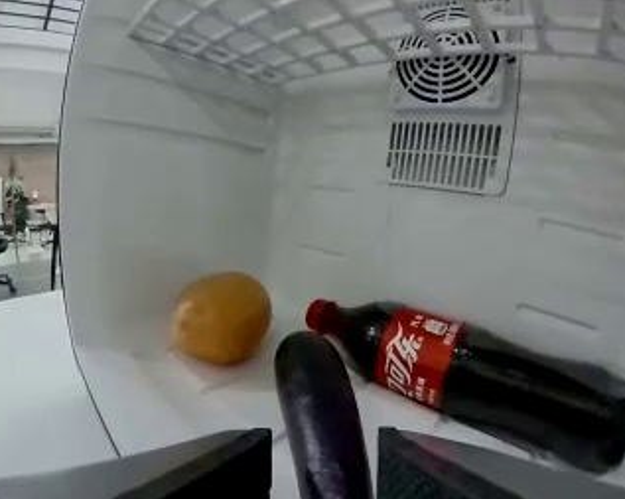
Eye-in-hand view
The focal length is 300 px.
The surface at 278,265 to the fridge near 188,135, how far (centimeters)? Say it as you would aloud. sixteen centimetres
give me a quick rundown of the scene The camera is looking into a white fridge-like compartment with a wire rack on top and a round vent on the back wall. Inside are a yellow-orange fruit, a dark purple eggplant and a cola bottle lying on its side. A bright room with some furniture shows at the left edge.
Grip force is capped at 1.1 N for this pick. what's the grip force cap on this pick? The grip force cap is 1.1 N.
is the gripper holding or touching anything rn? A dark purple eggplant is between the jaws, though it's not clear if they're actually closed on it.
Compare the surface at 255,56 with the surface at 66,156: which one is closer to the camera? the surface at 66,156
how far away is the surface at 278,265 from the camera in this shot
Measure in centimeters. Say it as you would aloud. thirty-three centimetres
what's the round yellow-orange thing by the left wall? Looks like a mango or similar fruit
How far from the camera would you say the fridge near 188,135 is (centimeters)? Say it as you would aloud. twenty-four centimetres
